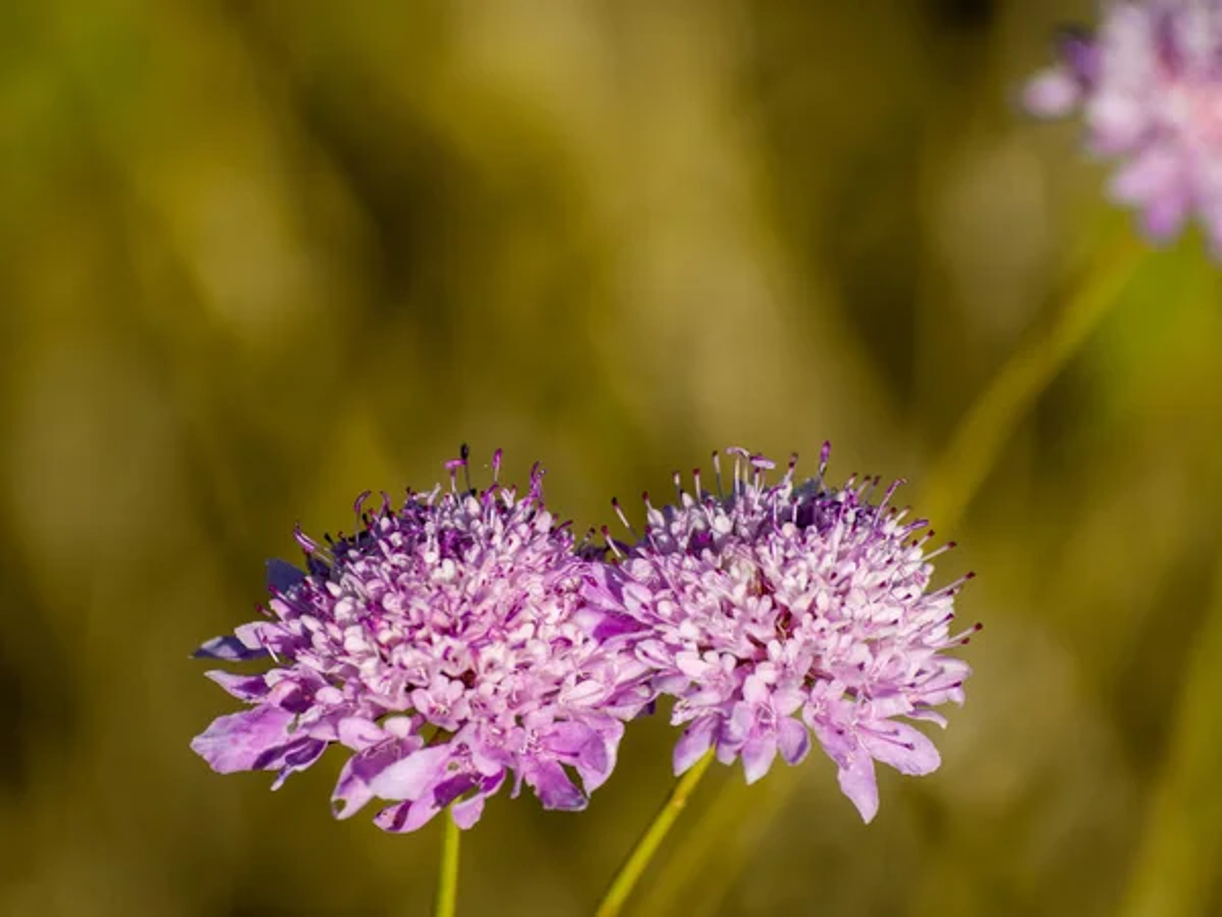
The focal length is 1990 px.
Input: Tell me the actual length of the pair of flower heads. In centimeters, please. Just the number.
Output: 5.9
Input: would the wildflower near (432, 663) be more than 5.5 centimetres across
Output: No
Input: Say the depth of the wildflower near (432, 663). In centimeters, please. Just the number.
Output: 15.3
Input: How far into the scene is the pair of flower heads, counting from the camera, in centimeters? Just the number.
Output: 15.9
